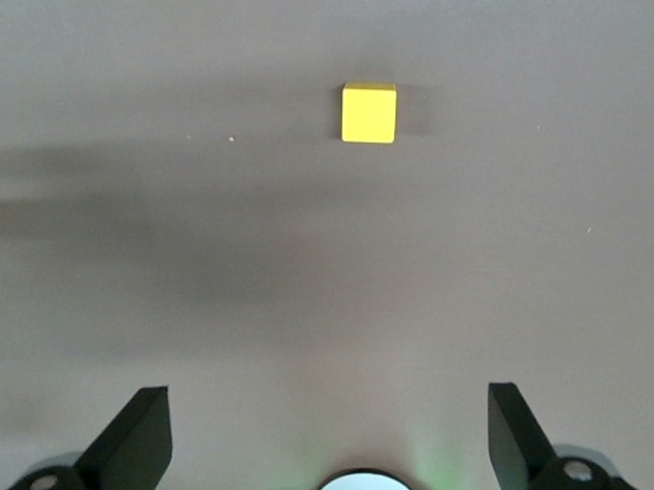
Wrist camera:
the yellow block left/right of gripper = right
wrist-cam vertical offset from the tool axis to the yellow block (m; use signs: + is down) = -0.106
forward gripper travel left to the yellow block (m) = 0.349
